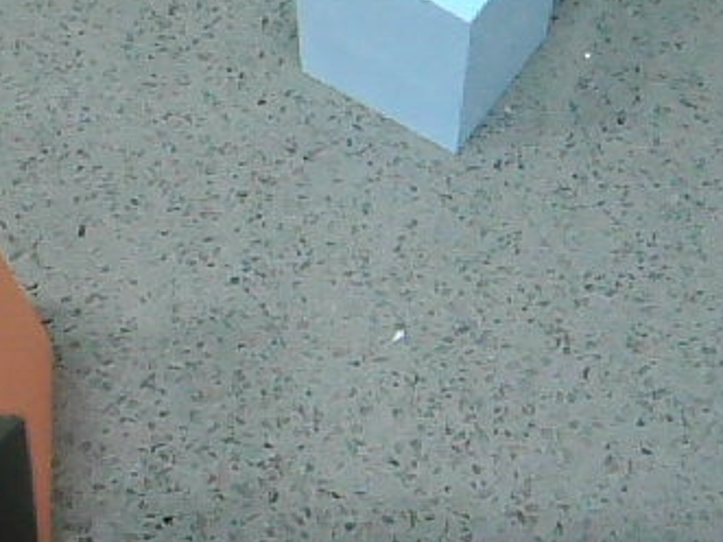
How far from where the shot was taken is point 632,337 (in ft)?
0.987

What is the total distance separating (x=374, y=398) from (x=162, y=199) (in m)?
0.090

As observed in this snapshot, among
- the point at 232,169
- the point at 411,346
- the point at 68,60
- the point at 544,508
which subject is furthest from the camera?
the point at 68,60

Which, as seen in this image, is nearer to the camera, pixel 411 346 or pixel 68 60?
pixel 411 346

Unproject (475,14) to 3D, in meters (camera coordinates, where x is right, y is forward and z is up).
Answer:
(0.030, 0.282, 0.068)

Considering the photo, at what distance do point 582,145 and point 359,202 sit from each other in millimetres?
74

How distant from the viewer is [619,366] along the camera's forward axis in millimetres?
297

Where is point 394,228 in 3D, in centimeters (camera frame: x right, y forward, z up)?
(1.0, 31.9, 1.3)

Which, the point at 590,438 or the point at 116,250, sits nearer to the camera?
the point at 590,438

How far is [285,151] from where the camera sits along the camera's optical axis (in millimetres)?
333

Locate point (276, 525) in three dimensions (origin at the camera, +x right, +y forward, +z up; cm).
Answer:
(-2.1, 27.6, -6.4)

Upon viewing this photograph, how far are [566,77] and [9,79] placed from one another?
0.588 feet

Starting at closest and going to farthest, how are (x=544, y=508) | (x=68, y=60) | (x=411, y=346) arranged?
(x=544, y=508)
(x=411, y=346)
(x=68, y=60)

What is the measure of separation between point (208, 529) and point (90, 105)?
0.143 meters

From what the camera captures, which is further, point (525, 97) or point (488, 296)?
point (525, 97)

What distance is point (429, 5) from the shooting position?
28.6cm

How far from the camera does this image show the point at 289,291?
0.309 meters

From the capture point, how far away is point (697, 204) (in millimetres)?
323

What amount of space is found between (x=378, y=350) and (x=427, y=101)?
0.078 meters

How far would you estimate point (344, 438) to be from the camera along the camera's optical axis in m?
0.287

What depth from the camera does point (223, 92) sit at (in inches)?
13.58

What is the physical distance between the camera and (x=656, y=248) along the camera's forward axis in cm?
31.6

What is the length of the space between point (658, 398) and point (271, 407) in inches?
4.16
